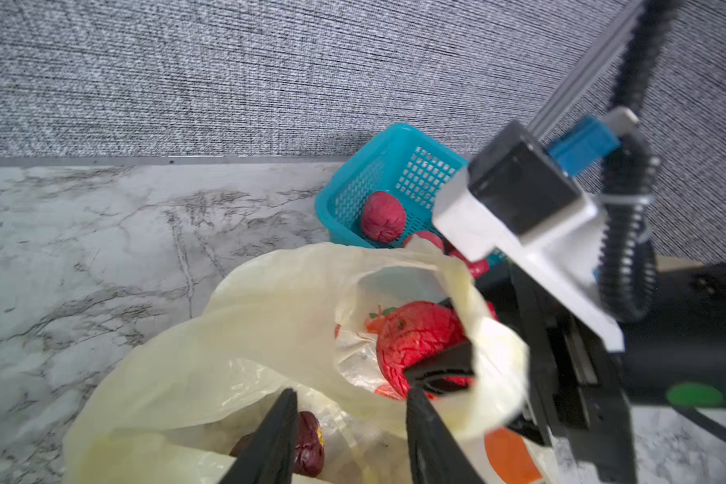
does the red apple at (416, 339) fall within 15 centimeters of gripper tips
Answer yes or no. Yes.
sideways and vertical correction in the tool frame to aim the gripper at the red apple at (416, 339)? Right: 3.9 centimeters; down: 2.6 centimeters.
